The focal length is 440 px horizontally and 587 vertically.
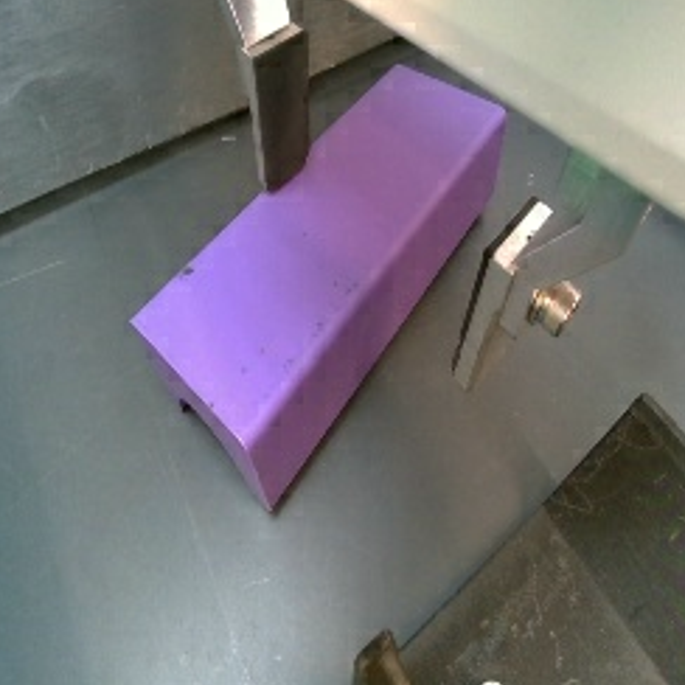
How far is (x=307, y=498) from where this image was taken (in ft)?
0.503

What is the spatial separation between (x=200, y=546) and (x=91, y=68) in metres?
0.179

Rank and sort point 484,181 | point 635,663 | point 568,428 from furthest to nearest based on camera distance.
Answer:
1. point 484,181
2. point 568,428
3. point 635,663

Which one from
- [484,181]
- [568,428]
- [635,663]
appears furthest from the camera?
[484,181]

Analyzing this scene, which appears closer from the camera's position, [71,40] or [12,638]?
[12,638]

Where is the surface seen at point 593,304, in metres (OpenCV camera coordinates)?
(0.109, -0.012, 0.190)

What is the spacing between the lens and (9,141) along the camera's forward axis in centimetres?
20.1

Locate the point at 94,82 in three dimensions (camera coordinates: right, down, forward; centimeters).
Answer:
(-12.1, -9.5, 21.1)

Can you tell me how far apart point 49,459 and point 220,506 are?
0.067 m

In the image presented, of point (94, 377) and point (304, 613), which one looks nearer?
point (304, 613)

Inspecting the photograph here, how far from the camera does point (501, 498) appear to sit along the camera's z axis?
0.502 feet

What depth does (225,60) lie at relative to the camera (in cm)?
23.3

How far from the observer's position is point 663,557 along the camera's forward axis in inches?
4.87

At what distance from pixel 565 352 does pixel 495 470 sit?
0.053 meters

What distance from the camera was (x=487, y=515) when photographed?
0.151m

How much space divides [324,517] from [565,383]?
103 millimetres

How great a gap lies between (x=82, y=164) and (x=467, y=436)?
7.98 inches

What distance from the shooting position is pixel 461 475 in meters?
0.157

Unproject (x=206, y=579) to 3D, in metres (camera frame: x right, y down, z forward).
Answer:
(-0.044, 0.058, 0.142)

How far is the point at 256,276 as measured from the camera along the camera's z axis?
0.161 metres

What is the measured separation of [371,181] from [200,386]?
0.088 meters

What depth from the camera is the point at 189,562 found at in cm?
14.4
